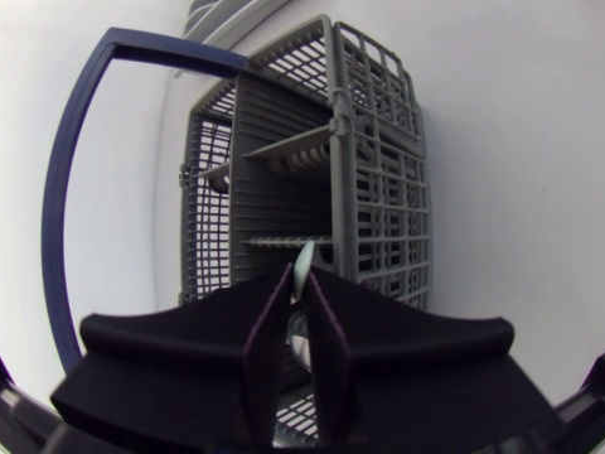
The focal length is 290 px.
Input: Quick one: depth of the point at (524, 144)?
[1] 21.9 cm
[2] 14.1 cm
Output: [2]
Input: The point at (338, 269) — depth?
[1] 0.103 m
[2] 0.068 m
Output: [1]
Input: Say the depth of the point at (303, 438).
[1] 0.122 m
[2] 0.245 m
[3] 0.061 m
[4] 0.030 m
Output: [1]
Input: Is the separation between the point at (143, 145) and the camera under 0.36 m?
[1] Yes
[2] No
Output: [2]
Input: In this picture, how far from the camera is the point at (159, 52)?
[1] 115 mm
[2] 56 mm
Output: [1]
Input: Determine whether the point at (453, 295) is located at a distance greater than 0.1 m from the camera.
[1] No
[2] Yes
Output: [2]
